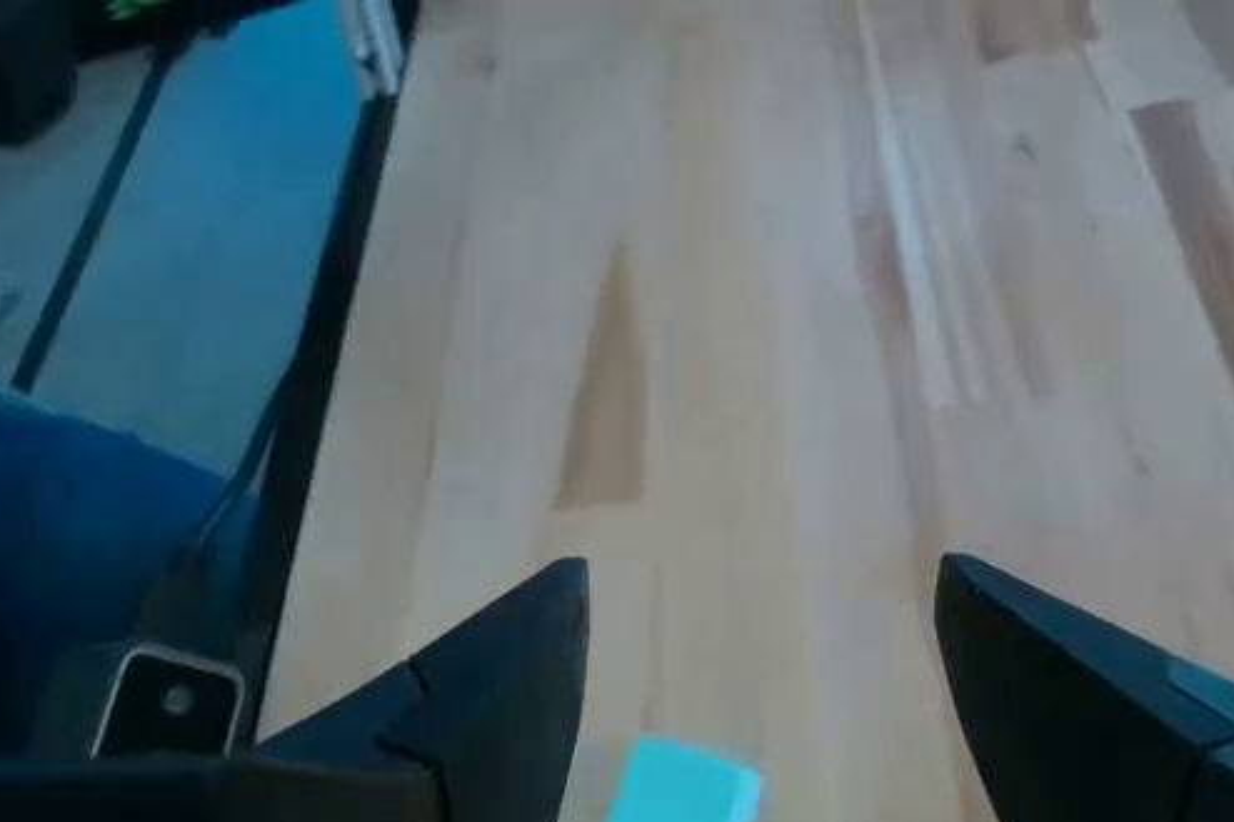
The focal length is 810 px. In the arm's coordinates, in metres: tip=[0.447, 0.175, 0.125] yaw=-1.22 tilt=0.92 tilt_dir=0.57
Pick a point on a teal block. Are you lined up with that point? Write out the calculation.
Teal block: pixel (683, 820)
Spot straight below the gripper: (867, 757)
Offset right in the image ~ -0.042 m
Offset up in the image ~ -0.018 m
Image right, in the arm's axes = (cos(yaw), sin(yaw)) = (cos(-1.22), sin(-1.22)) = (0.344, -0.939)
Image up, in the arm's axes = (-sin(yaw), cos(yaw)) = (0.939, 0.344)
Move = offset right * image right + offset up * image up = -0.042 * (0.344, -0.939) + (-0.018) * (0.939, 0.344) = (-0.031, 0.033) m
Target = tip + move = (0.447, 0.175) + (-0.031, 0.033) = (0.416, 0.208) m
Length of the move = sqrt((-0.031)**2 + 0.033**2) = 0.045 m
Lined up (within 0.02 m)? 0.045 >= 0.02, so no
